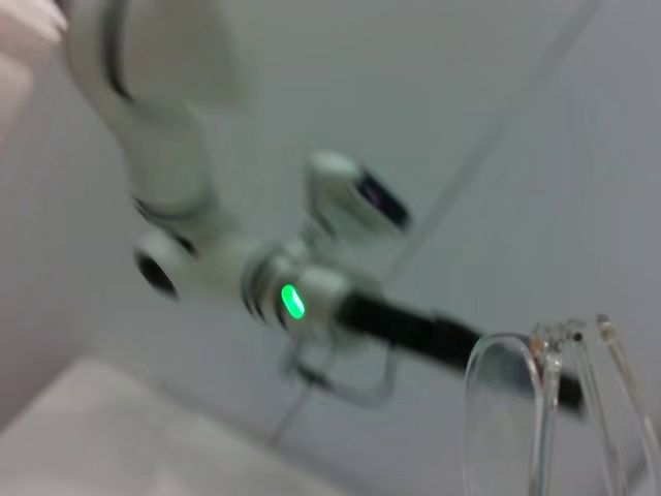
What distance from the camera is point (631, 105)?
2.027ft

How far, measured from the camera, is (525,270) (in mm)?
660

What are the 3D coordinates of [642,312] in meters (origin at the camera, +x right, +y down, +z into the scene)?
(0.324, 0.067, 0.670)

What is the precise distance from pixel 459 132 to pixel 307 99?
154 millimetres

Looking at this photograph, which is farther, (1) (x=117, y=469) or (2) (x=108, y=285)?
(2) (x=108, y=285)

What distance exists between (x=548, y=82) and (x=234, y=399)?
0.46 m

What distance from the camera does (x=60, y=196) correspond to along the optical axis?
0.62m

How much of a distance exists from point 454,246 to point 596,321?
0.578 ft

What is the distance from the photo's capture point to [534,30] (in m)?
0.60

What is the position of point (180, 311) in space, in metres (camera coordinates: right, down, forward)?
(-0.163, 0.064, 0.651)

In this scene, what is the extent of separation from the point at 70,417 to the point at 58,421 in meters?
0.01

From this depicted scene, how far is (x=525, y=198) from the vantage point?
64.0 cm

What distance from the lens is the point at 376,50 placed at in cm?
60.1

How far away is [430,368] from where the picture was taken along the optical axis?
26.87 inches

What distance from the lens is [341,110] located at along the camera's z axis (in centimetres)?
61.4

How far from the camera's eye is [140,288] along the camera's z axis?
643 millimetres

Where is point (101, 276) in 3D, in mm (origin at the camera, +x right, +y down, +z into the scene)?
(-239, 27, 638)

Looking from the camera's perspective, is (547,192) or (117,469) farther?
(547,192)

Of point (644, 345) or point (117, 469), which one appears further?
point (644, 345)

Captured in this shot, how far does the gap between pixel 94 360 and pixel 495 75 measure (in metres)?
0.50

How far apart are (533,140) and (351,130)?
0.594 feet
